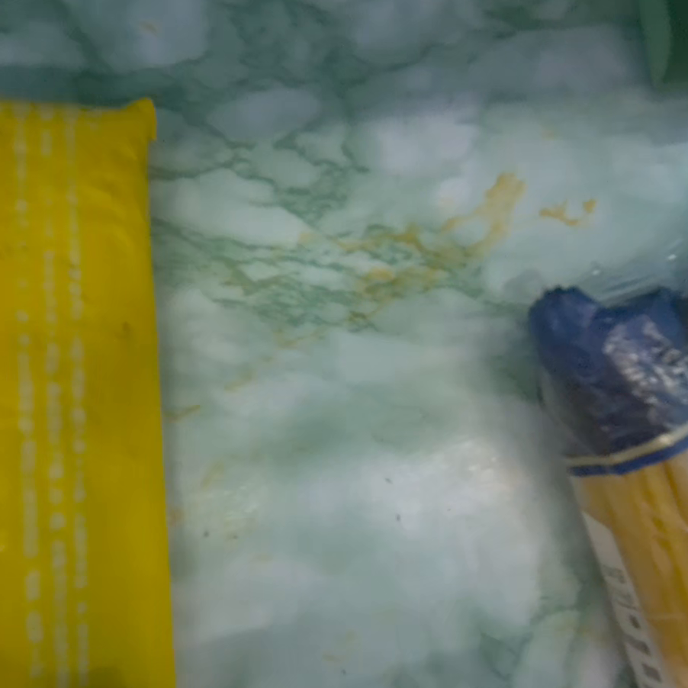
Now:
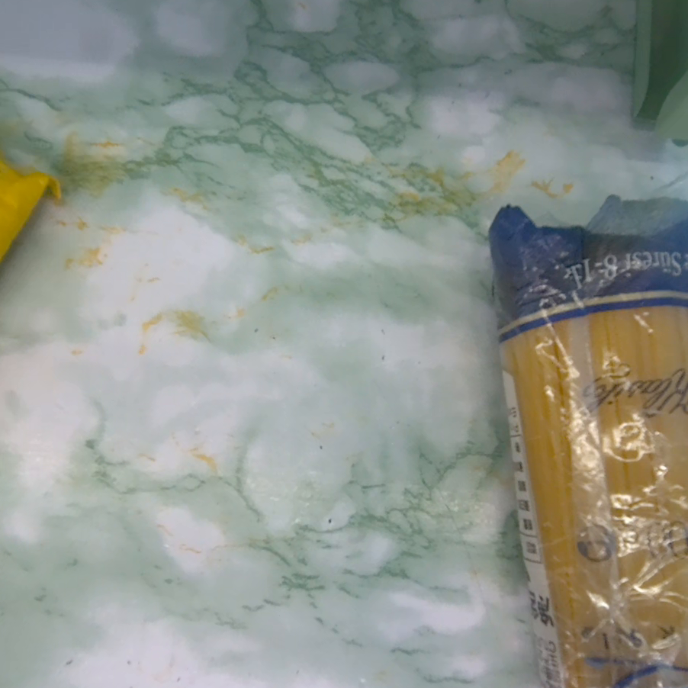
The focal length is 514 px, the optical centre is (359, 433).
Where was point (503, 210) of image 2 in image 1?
[553, 294]
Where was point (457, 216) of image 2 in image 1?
[451, 285]
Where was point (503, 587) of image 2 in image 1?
out of view
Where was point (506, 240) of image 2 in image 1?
[570, 340]
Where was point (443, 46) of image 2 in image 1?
[371, 42]
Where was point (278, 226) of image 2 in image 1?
[198, 371]
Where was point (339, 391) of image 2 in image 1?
[350, 584]
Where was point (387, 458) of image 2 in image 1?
[439, 656]
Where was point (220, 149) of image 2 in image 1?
hidden
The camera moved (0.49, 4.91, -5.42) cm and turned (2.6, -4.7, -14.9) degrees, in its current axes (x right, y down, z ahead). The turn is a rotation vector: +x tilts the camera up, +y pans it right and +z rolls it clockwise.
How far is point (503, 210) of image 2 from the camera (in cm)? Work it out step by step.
Match in image 1: (553, 294)
Lens distortion: small, but non-square pixels can throw off triangulation
Depth by eye ≈ 14.0 cm
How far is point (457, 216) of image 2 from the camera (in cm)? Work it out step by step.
Match in image 1: (451, 285)
Lens distortion: small, but non-square pixels can throw off triangulation
Depth by eye ≈ 17.1 cm
